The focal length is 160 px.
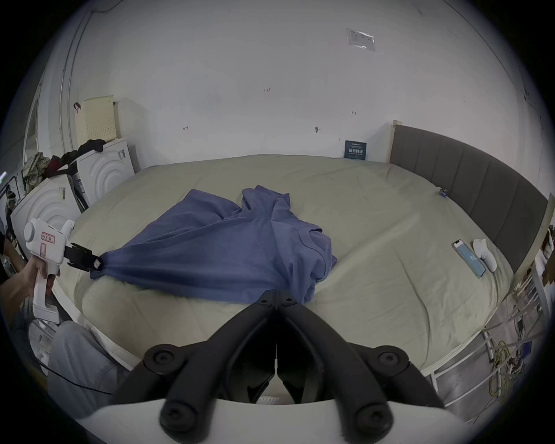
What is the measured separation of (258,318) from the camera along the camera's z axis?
76 mm

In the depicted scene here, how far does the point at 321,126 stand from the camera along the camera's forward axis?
0.991 m

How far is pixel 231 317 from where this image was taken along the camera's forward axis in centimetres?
21.1

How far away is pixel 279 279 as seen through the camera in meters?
0.248

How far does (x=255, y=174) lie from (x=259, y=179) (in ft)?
0.258

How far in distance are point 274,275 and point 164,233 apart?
295 mm

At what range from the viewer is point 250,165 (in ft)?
2.685

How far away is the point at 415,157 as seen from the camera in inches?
27.21

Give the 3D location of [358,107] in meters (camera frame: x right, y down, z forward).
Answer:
(0.567, -0.807, 0.884)

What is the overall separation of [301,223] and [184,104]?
4.205 feet

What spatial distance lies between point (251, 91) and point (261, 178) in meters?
0.746

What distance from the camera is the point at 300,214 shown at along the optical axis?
1.403 ft

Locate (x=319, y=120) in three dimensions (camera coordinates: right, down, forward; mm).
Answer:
(289, -702, 968)

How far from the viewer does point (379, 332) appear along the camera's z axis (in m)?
0.175

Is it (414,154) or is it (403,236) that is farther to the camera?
(414,154)

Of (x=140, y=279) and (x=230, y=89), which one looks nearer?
(x=140, y=279)

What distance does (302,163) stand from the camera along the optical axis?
2.740ft

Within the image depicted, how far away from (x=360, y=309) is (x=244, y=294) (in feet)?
0.603

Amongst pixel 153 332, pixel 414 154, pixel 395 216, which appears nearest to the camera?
pixel 153 332

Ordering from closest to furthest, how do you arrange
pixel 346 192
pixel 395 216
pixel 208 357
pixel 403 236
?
pixel 208 357
pixel 403 236
pixel 395 216
pixel 346 192

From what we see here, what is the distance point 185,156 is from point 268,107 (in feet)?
2.450

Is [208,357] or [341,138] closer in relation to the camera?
[208,357]

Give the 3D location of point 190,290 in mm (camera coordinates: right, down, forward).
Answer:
(-147, 116, 239)
